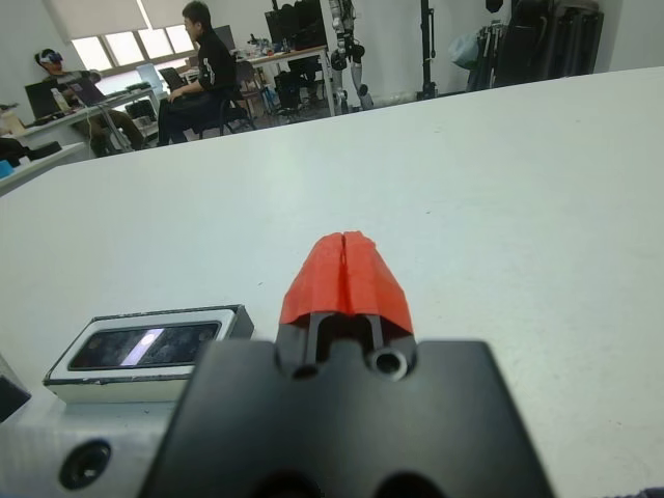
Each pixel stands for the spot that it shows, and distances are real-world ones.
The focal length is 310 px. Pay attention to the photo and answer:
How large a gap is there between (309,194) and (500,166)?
0.644 feet

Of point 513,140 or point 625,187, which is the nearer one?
point 625,187

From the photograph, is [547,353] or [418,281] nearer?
[547,353]

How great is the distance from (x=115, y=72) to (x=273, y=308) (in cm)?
459.9

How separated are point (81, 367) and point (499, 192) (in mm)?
318

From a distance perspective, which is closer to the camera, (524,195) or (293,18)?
(524,195)

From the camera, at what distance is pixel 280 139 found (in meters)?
0.559

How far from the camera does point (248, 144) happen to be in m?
0.576

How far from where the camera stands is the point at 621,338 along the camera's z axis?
14.2cm

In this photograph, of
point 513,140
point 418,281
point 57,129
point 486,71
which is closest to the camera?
point 418,281

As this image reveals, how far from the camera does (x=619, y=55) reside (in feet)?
5.431

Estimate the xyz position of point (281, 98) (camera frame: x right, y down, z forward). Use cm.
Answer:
(-62.2, -175.9, 318.5)

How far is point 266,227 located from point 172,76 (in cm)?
364.4

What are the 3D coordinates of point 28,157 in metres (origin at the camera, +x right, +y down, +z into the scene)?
(-1.088, -0.387, 1.041)

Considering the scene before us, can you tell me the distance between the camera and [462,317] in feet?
0.555

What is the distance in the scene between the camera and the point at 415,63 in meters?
2.886

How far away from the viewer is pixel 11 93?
251.2 centimetres

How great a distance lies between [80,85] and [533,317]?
4.042m

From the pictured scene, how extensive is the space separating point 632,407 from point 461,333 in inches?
2.77

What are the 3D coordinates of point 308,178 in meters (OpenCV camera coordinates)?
(-0.041, -0.110, 0.379)

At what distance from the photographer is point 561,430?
0.118 meters

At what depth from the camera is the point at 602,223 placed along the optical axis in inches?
8.24

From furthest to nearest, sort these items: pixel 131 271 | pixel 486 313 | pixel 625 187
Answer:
pixel 131 271 > pixel 625 187 > pixel 486 313
